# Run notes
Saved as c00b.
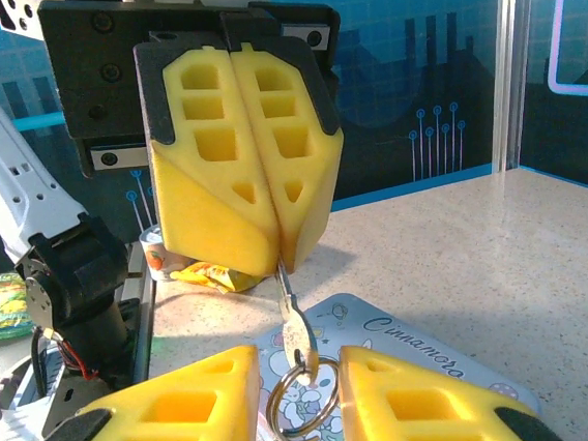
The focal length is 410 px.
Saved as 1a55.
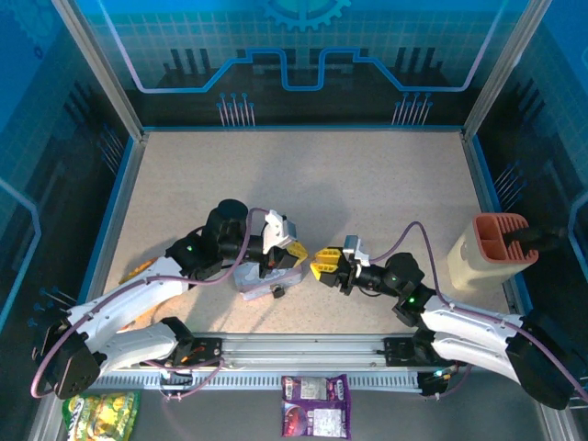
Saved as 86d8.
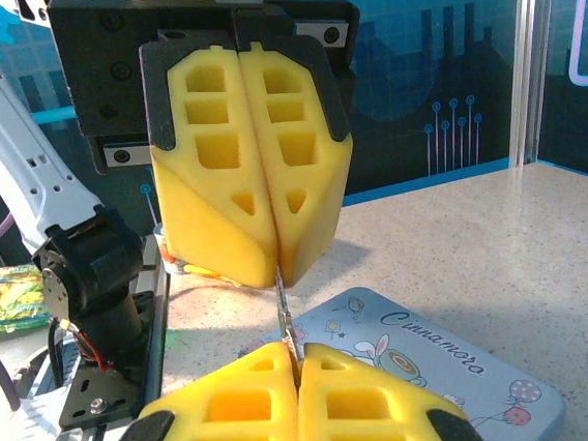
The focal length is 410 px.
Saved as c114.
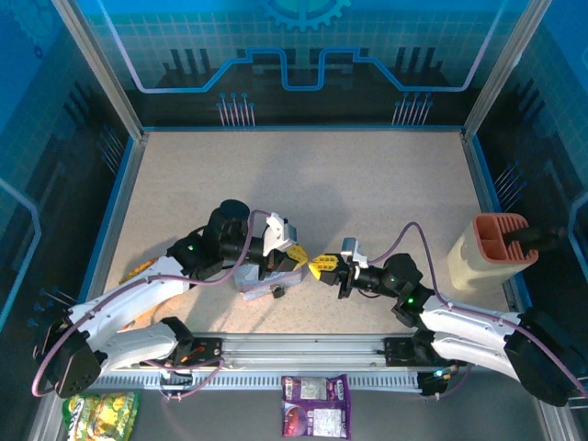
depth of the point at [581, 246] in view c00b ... 511 mm.
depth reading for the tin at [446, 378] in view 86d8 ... 249 mm.
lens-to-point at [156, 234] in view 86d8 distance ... 568 mm.
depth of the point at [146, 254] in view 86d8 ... 653 mm.
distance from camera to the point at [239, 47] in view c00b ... 119 mm.
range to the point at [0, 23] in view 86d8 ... 557 mm.
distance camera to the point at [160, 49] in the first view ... 111 mm.
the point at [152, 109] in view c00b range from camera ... 99 mm.
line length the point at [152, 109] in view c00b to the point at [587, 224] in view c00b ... 639 mm.
